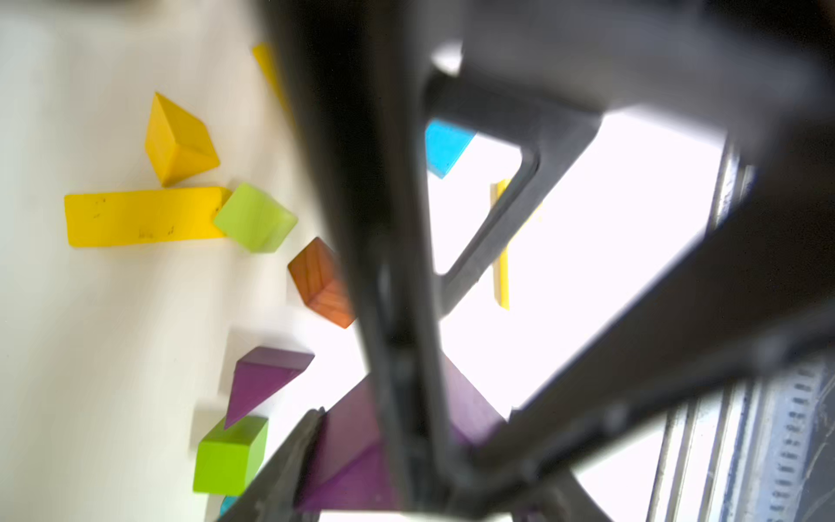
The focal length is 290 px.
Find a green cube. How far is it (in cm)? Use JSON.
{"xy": [253, 220], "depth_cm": 17.5}
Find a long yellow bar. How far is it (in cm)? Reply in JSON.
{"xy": [146, 216], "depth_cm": 18.2}
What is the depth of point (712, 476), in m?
0.243
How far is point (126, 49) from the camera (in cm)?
18.7
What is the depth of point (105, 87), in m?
0.186
